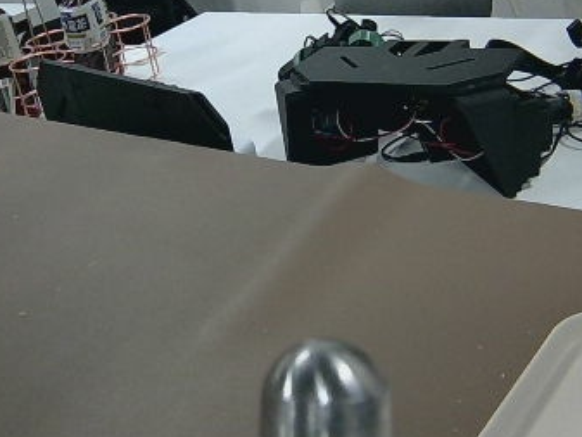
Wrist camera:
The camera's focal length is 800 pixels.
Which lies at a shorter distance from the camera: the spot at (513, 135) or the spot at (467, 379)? The spot at (467, 379) sits closer.
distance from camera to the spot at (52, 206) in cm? Its depth is about 76 cm.
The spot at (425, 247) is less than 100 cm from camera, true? Yes
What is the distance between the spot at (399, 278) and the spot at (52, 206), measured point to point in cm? It's about 37 cm.
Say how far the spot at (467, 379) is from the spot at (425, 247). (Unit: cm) I'd say 14 cm.
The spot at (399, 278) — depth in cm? I'd estimate 57 cm.
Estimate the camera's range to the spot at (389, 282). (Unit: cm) 57 cm, roughly.
